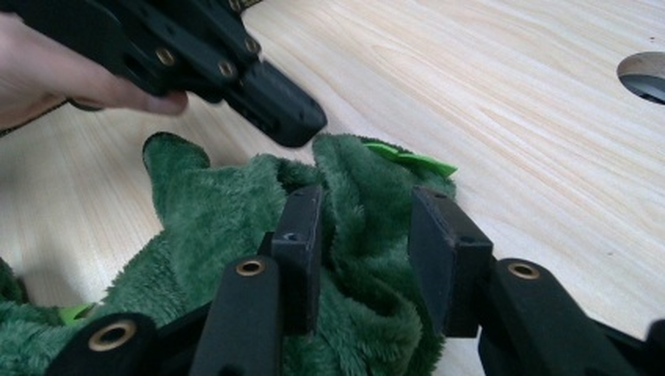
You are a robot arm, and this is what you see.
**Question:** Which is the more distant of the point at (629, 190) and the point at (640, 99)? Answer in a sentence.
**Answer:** When the point at (629, 190) and the point at (640, 99) are compared by camera distance, the farther is the point at (640, 99).

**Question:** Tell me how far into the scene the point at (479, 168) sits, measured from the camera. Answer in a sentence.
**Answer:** The point at (479, 168) has a depth from the camera of 19.4 centimetres.

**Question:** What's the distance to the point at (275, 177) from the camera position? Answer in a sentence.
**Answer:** The point at (275, 177) has a depth from the camera of 12.3 centimetres.

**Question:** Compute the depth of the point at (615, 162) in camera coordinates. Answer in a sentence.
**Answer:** Relative to the camera, the point at (615, 162) sits at a depth of 18.4 centimetres.

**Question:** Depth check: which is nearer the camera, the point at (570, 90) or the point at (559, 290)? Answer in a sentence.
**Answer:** In the comparison between the point at (570, 90) and the point at (559, 290), the closer to the camera is the point at (559, 290).

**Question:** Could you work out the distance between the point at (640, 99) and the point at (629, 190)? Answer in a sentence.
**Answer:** The segment joining the point at (640, 99) and the point at (629, 190) has a length of 7.0 centimetres.

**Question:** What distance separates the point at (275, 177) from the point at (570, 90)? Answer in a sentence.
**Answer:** The segment joining the point at (275, 177) and the point at (570, 90) has a length of 20.3 centimetres.

